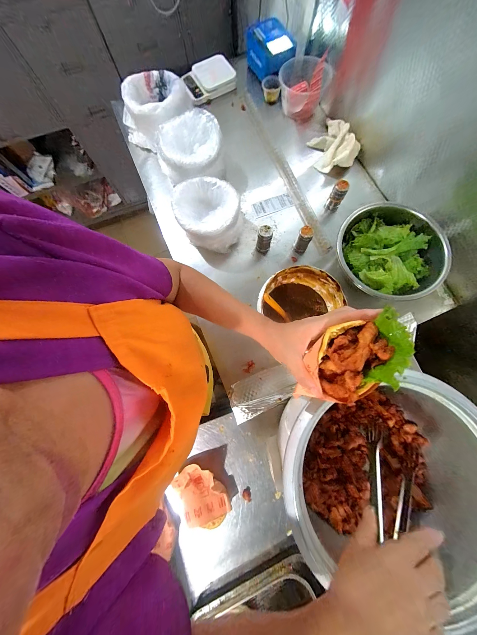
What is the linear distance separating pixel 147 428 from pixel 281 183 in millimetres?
768

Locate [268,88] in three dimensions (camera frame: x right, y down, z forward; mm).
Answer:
(108, -822, 760)

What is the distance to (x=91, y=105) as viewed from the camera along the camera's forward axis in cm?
104.9

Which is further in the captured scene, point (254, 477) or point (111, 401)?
point (254, 477)

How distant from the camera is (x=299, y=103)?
0.739 metres

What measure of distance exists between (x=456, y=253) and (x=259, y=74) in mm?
918

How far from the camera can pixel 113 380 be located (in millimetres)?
192

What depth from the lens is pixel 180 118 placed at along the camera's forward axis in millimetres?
639

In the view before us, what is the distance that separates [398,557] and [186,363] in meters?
0.322

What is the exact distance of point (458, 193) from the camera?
20.40 inches

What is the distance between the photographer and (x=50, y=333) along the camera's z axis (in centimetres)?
15.7

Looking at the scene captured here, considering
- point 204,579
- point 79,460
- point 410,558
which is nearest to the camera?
point 79,460

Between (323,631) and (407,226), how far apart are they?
0.742 meters

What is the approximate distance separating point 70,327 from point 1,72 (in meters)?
1.486

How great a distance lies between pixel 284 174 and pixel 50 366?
32.23 inches

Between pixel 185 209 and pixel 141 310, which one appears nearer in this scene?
pixel 141 310

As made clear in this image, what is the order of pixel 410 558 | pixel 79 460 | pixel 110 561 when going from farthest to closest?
pixel 410 558, pixel 110 561, pixel 79 460

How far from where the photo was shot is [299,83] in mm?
750

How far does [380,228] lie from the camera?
0.600 meters

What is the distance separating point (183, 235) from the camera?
86.5 cm

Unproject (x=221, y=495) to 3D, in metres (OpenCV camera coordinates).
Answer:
(-0.040, 0.412, 0.488)

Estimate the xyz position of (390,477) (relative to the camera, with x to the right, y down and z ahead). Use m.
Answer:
(0.300, 0.316, 0.418)

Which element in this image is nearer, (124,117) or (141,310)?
(141,310)
